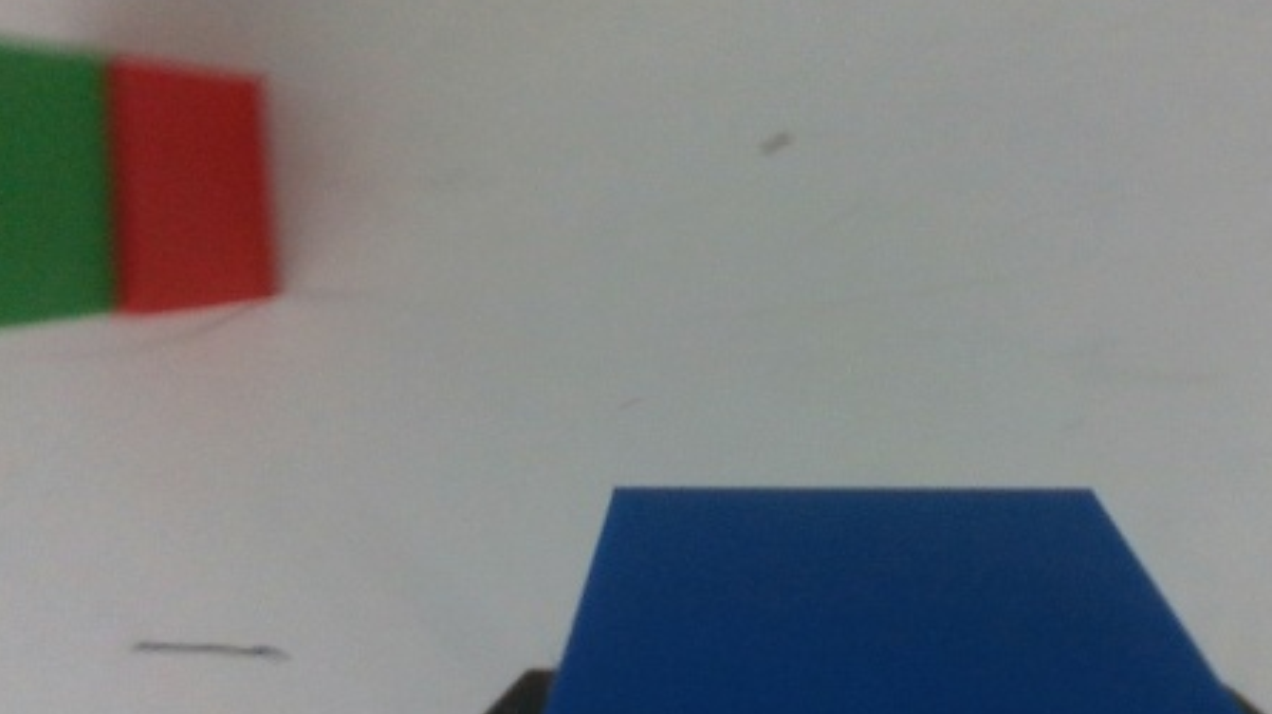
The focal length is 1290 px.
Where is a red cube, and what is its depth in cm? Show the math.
Position in the image: (189, 163)
Edge pixels: (188, 69), (198, 305)
Size in the image = sqrt((198 - 188)^2 + (305 - 69)^2) = 236 px
True size: about 4.6 cm
Distance from the camera = focal length * true size / size in the image = 1290 * 4.6 / 236 = 25.1 cm
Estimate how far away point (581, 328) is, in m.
0.294
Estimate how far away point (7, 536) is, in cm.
31.6
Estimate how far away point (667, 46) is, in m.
0.282
